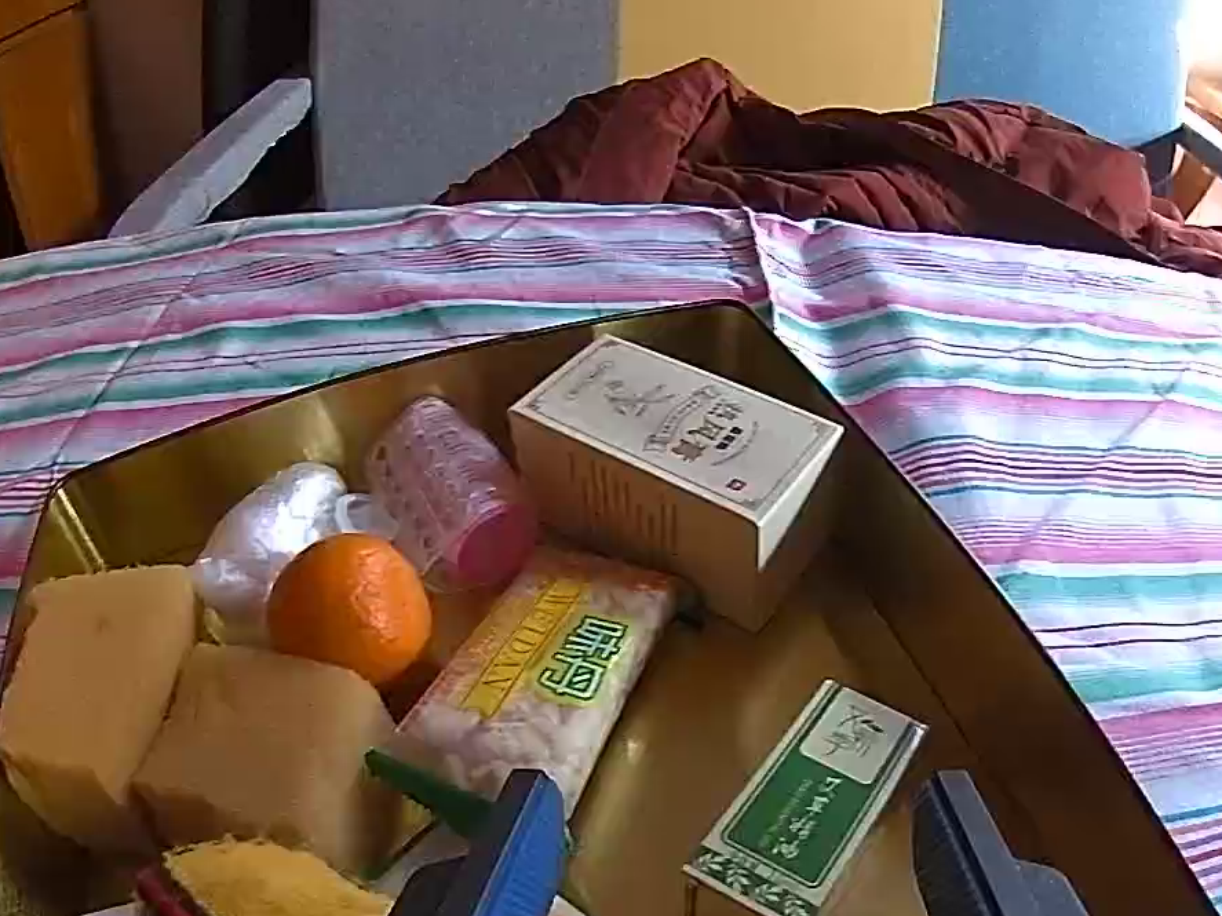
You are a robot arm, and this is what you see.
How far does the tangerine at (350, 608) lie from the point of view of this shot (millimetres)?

220 millimetres.

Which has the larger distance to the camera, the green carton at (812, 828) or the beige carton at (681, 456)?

The beige carton is the more distant one.

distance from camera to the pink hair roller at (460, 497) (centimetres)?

It's about 26.3 centimetres away.

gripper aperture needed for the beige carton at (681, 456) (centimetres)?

I'd put it at 6.7 centimetres.

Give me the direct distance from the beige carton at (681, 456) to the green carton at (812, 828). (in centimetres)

approx 11.8 centimetres

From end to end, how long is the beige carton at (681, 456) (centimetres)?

My estimate is 11.0 centimetres.

